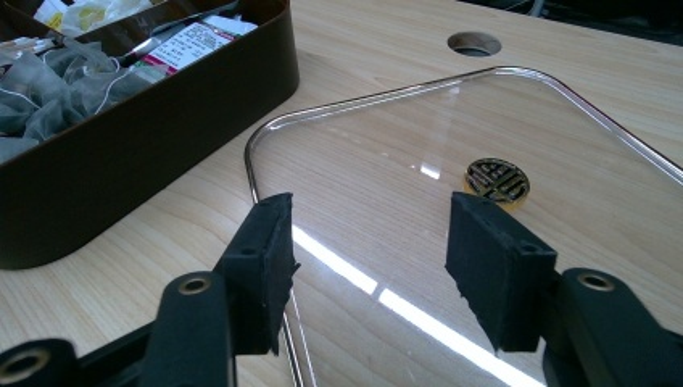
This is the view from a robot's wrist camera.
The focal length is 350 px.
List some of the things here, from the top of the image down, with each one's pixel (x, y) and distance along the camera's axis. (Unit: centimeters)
- tea bag: [74, 54], 22.7 cm
- tea bag: [29, 76], 20.9 cm
- tea bag: [95, 92], 20.6 cm
- tea bag: [55, 116], 19.9 cm
- clear plastic tray: [372, 179], 22.5 cm
- round black gold button: [500, 181], 18.1 cm
- dark brown box: [57, 195], 17.6 cm

